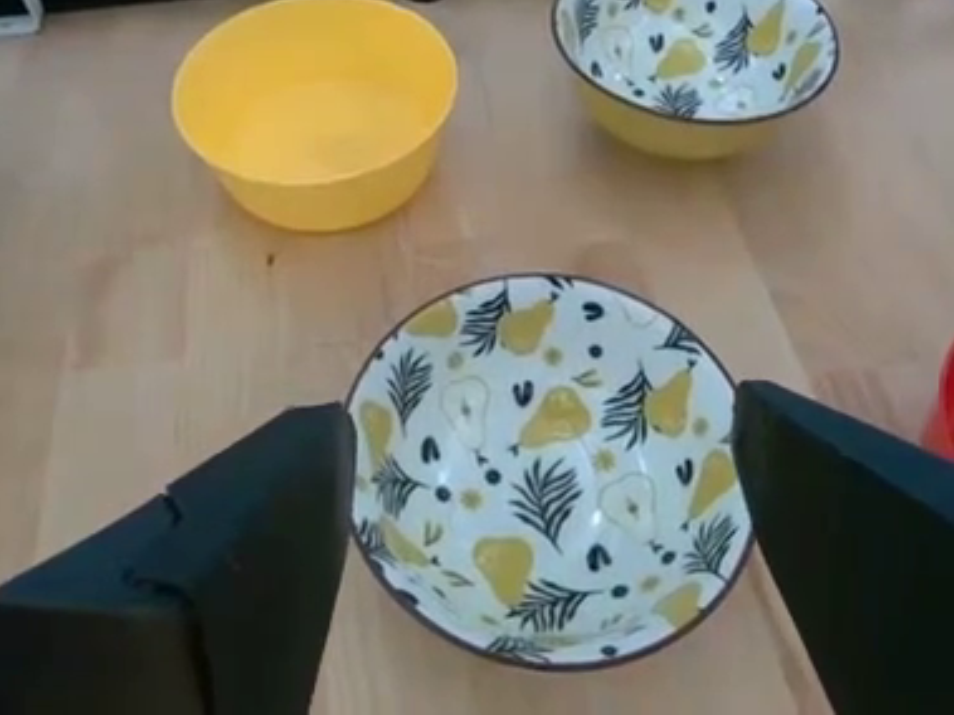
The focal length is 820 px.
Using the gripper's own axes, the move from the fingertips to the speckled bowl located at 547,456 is 19 mm right, 100 mm down and 144 mm forward.
